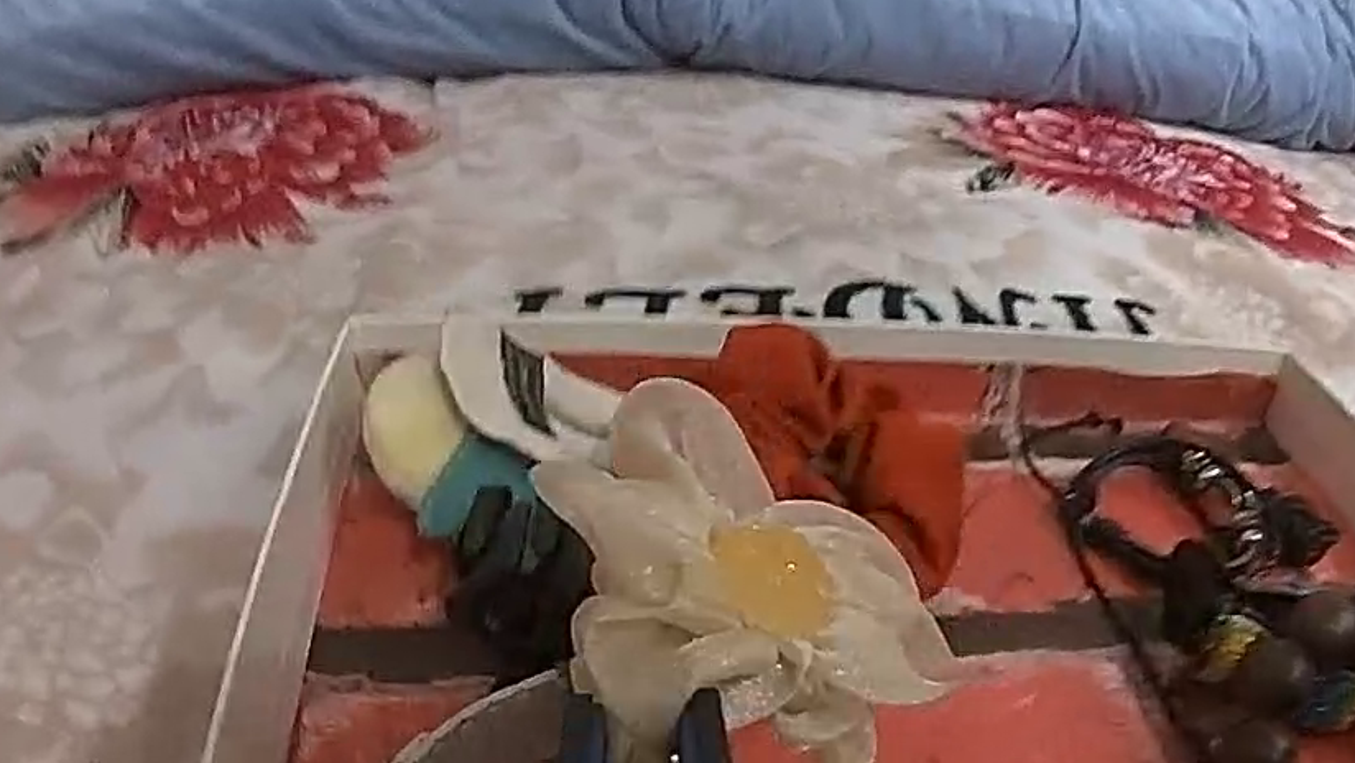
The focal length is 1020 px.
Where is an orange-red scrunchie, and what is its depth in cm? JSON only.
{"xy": [826, 433], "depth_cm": 24.7}
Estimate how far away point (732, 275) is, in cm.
40.2
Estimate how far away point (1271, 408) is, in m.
0.329
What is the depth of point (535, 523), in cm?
20.7
